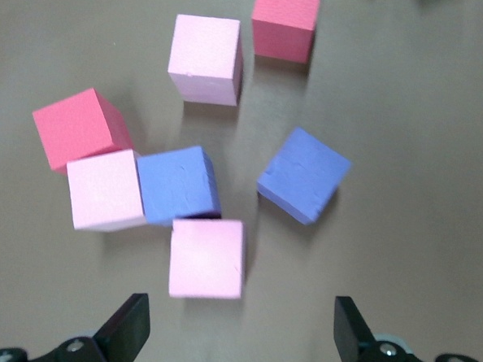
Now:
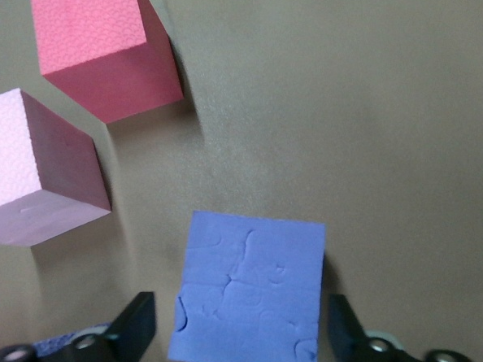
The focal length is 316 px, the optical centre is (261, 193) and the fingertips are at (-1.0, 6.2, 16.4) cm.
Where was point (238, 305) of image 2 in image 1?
[297, 176]
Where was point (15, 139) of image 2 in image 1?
[228, 47]
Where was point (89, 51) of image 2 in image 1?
[281, 19]
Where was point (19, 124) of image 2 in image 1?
[233, 40]
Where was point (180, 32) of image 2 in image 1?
[321, 21]
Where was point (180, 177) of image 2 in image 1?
[281, 106]
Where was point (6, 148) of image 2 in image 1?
[222, 49]
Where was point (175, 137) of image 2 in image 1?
[289, 83]
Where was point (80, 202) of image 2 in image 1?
[233, 93]
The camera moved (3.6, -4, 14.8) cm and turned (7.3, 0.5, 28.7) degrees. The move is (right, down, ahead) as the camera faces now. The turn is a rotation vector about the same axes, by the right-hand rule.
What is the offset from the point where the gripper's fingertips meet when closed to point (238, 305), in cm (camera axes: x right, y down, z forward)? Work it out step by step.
Match in image 1: (297, 176)
Lens distortion: small
Corrected for the turn = (297, 176) rotated by (-7.3, -0.5, -28.7) degrees = (292, 200)
Parallax in y = 200 - 305 = -105 px
Pixels from centre = 200 - 193 = 7 px
Depth = (focal length * move down - pixels from centre * move ahead) / parallax = (316 * (-4) - 7 * 14.8) / (-105) = (-1264 - 103.6) / (-105) = -1367.6 / (-105) = 13.0 cm
Right of the camera = (x - centre x) * depth / focal length = (238 - 261) * 13.0 / 316 = -0.9 cm
Down from the camera = (y - centre y) * depth / focal length = (305 - 193) * 13.0 / 316 = 4.6 cm
From the fingertips = (right, down, depth) - fingertips = (-0.9, 4.6, 13.0) - (-1.0, 6.2, 16.4) = (0.1, -1.6, -3.4) cm
Between the fingers? no
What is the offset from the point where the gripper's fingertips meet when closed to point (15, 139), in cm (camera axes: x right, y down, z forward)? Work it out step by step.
Match in image 1: (228, 47)
Lens distortion: small
Corrected for the turn = (228, 47) rotated by (-7.3, -0.5, -28.7) degrees = (173, 124)
Parallax in x = 173 - 15 = 158 px
Pixels from centre = 173 - 261 = -88 px
Depth = (focal length * move right - pixels from centre * move ahead) / parallax = (316 * 3.6 - (-88) * 14.8) / 158 = (1137.6 - (-1302.4)) / 158 = 2440 / 158 = 15.4 cm
Right of the camera ≈ -12.2 cm
Down from the camera ≈ -2.7 cm
From the fingertips = (right, down, depth) - fingertips = (-12.2, -2.7, 15.4) - (-1.0, 6.2, 16.4) = (-11.2, -8.9, -1.0) cm
Between the fingers? no
